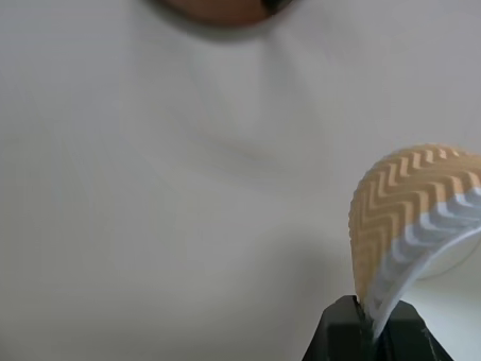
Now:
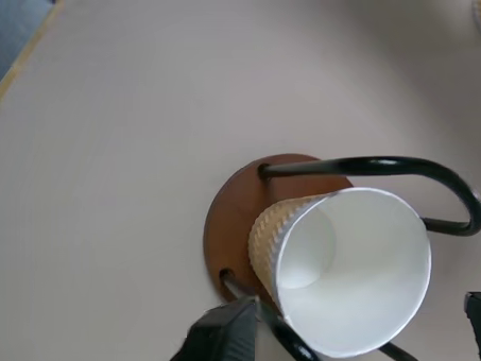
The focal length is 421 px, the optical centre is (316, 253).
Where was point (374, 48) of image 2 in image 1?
out of view
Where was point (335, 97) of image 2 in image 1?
out of view
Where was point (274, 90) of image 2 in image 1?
out of view
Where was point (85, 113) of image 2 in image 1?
out of view
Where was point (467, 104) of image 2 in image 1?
out of view
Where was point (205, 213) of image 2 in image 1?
out of view
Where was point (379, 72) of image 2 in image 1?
out of view
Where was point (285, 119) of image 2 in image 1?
out of view
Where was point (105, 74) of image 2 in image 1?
out of view
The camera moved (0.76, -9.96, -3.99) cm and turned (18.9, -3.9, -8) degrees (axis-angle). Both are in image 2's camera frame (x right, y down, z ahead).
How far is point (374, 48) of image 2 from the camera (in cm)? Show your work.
Match in image 1: out of view, so can't triangulate
Depth: about 25.8 cm
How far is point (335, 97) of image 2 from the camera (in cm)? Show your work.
Match in image 1: out of view, so can't triangulate
Depth: about 25.3 cm
